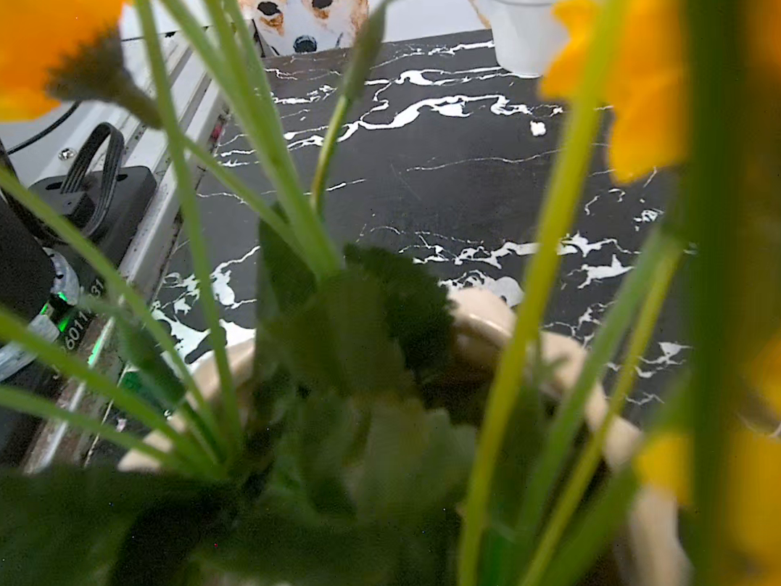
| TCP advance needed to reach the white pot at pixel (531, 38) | 24.1 centimeters |
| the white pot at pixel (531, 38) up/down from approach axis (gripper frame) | up 5.1 centimeters |
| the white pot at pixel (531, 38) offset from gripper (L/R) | right 7.4 centimeters |
